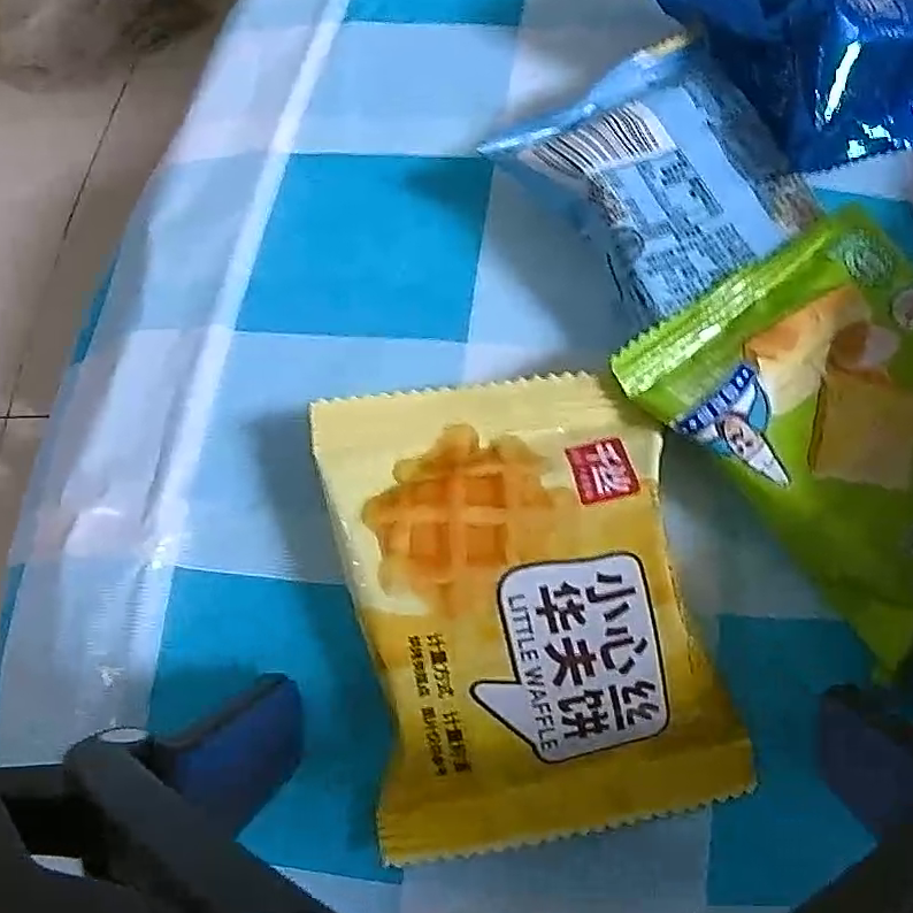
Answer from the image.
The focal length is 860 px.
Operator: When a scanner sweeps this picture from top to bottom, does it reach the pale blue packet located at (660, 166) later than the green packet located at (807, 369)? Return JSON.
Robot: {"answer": "no"}
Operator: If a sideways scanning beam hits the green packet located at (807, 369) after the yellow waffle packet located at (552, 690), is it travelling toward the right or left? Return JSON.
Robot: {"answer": "right"}
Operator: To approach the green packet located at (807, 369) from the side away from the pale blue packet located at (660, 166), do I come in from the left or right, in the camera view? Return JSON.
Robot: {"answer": "right"}
